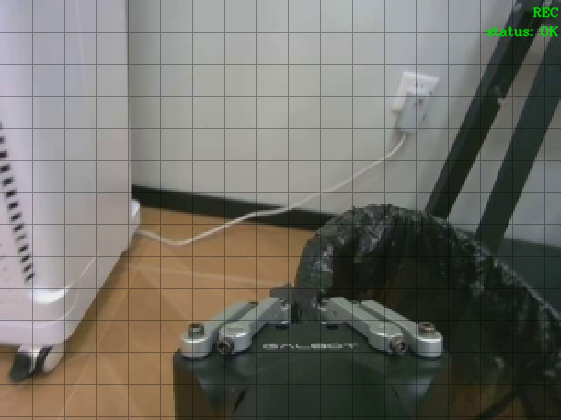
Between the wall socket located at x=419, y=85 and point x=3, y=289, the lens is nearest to point x=3, y=289.
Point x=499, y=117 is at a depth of 80.2 cm.
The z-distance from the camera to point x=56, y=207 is 39.2 cm.
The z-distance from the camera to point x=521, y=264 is 80.9 cm.
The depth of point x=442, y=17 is 69.8 cm.
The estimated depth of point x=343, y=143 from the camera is 82.7 cm.
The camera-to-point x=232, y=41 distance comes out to 71.3 cm.
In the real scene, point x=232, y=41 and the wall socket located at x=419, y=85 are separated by 41.5 cm, point to point.
